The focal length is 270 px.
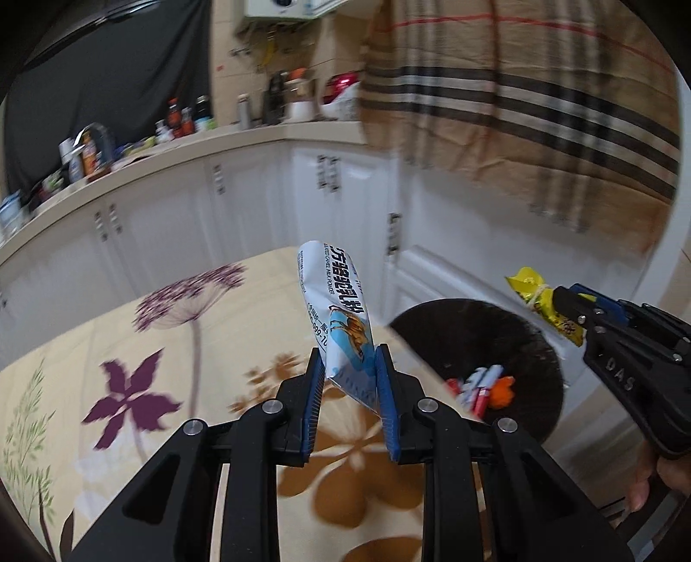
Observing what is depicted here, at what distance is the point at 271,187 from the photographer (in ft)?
3.329

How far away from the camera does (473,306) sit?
396 millimetres

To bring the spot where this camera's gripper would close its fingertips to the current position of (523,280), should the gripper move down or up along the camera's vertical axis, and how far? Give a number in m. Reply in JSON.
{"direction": "up", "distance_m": 0.043}

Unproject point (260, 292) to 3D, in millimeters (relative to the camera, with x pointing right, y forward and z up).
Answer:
(-105, 303, -2)

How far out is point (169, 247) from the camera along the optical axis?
866 mm

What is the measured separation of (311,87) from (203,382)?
4.448 feet

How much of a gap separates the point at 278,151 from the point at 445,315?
92.2 centimetres

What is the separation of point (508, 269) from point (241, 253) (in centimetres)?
102.4

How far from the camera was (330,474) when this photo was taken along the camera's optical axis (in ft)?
0.479

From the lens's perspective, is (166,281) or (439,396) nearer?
(439,396)

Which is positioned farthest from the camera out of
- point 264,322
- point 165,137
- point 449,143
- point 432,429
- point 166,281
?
point 165,137

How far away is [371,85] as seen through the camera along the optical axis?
423 mm

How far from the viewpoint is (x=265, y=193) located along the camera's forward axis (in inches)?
39.98

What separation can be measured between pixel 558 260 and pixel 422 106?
369 millimetres

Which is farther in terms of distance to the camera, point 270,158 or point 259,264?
point 270,158

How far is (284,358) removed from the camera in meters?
0.227

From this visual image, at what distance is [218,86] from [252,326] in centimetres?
151.8

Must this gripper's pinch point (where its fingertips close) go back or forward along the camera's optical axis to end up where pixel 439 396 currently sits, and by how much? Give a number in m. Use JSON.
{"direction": "forward", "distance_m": 0.061}

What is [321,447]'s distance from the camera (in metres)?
0.163

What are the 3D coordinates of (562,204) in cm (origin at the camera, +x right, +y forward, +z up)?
(30.9, 27.7, 12.5)

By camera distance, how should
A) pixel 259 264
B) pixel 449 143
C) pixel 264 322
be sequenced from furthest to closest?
1. pixel 449 143
2. pixel 259 264
3. pixel 264 322

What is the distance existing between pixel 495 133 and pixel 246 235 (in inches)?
39.57

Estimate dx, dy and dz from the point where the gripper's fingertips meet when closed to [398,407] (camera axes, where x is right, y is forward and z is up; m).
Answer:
(0.016, -0.052, -0.003)

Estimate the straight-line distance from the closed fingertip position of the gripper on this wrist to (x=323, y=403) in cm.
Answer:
8.3

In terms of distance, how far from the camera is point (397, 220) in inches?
25.30

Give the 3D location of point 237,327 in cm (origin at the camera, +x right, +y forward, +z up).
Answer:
(-11.6, 25.7, -3.9)
